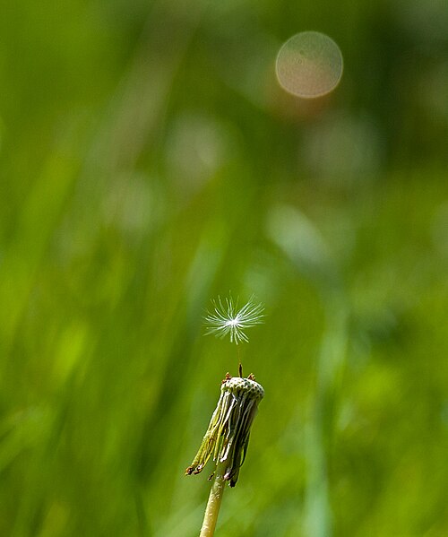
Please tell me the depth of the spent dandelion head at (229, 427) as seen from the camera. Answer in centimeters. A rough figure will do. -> 26 centimeters.
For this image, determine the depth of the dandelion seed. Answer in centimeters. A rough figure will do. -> 29 centimeters.
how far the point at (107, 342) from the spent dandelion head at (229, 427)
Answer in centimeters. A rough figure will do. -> 12 centimeters.
